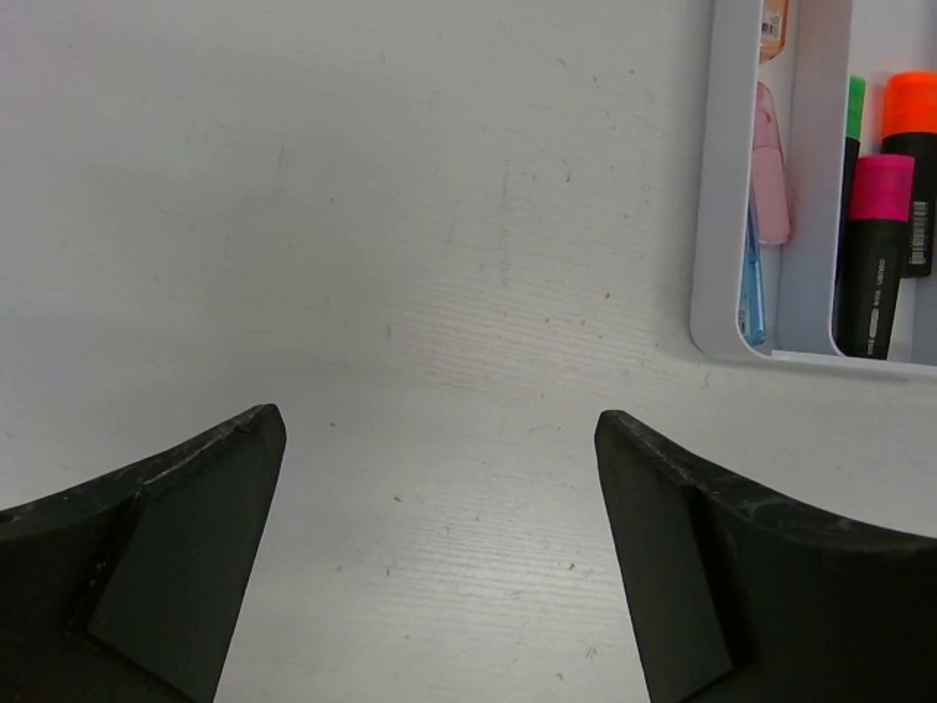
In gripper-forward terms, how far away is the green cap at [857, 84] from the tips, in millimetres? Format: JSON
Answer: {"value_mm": 211}
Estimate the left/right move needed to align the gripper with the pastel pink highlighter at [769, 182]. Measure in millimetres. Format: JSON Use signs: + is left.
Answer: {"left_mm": -162}
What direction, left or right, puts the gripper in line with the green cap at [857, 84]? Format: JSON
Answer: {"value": "right"}
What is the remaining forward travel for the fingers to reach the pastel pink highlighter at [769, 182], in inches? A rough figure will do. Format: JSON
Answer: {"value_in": 7}
